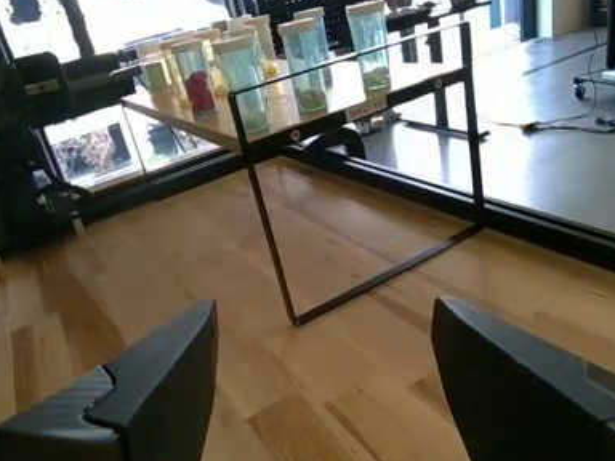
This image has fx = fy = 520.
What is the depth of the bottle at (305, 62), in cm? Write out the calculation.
True size ≈ 7.0 cm
Endpoints: (295, 20), (317, 110)
Apparent size = √((317 - 295)² + (110 - 20)²) = 93 px
Distance from the camera = focal length × true size / apparent size = 520 × 7.0 / 93 = 39.1 cm
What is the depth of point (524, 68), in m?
4.263
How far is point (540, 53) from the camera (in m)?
4.515
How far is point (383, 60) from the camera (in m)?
0.383
